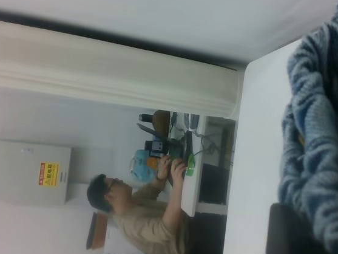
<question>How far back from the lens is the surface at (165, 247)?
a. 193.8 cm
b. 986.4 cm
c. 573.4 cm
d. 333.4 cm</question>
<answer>a.</answer>
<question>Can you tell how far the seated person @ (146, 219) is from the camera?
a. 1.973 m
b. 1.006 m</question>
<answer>a.</answer>
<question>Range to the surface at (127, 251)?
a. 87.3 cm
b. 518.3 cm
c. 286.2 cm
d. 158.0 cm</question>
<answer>c.</answer>
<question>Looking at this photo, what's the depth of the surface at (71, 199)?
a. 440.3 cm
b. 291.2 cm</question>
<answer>b.</answer>
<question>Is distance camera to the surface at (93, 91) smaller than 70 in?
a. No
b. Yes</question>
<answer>b.</answer>
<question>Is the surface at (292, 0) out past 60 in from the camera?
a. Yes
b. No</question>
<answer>b.</answer>
